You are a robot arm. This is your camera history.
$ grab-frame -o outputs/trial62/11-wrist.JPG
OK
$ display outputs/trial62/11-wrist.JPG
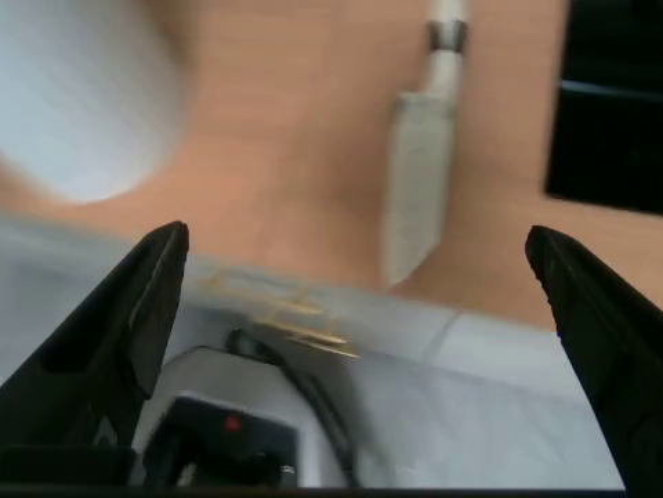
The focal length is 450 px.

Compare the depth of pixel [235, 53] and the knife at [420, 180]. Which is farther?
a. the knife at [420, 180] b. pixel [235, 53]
b.
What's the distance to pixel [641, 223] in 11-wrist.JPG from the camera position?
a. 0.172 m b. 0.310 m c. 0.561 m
b.
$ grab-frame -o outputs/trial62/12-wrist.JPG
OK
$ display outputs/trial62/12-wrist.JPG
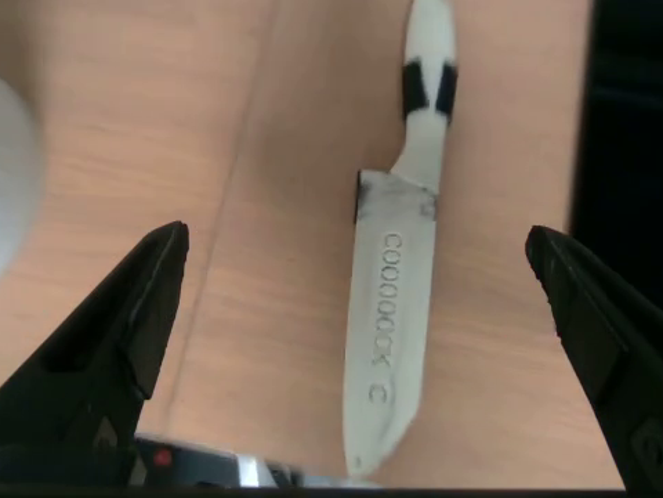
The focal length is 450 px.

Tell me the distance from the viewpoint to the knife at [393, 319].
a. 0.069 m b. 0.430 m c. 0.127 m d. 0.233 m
d.
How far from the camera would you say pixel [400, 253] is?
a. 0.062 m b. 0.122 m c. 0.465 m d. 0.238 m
d.
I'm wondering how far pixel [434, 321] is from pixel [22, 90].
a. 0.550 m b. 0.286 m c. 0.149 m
b.
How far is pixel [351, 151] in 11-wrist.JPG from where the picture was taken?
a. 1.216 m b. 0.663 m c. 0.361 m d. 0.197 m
c.
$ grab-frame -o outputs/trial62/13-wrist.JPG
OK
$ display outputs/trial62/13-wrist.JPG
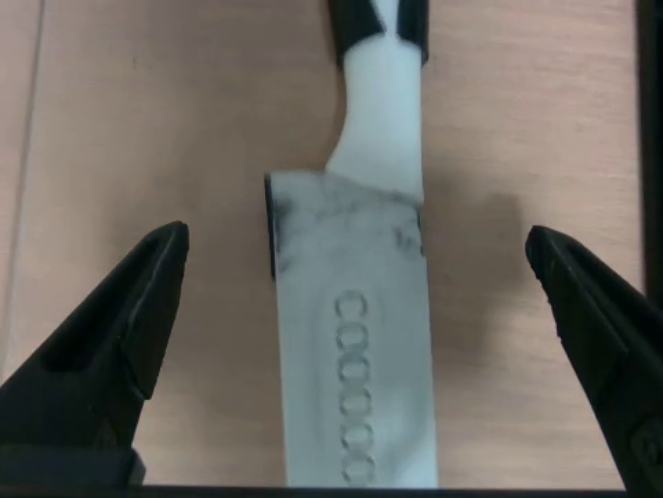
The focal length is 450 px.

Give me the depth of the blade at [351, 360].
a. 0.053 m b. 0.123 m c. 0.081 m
b.
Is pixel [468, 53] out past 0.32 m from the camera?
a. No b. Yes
a.
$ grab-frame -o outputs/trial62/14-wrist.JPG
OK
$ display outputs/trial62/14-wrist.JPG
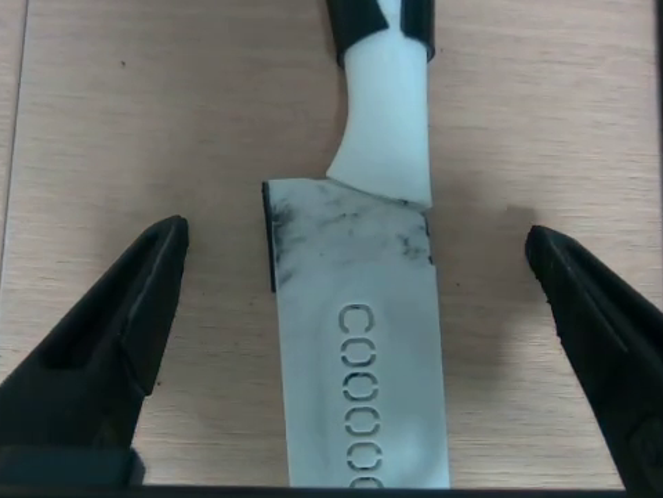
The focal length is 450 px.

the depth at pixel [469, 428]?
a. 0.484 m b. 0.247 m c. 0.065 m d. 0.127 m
d.
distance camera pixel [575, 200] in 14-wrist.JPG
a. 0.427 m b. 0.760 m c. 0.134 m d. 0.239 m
c.
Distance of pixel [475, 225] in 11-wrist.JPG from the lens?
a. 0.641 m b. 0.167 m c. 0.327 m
c.
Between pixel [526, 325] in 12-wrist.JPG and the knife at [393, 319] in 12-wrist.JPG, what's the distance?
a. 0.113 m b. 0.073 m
b.
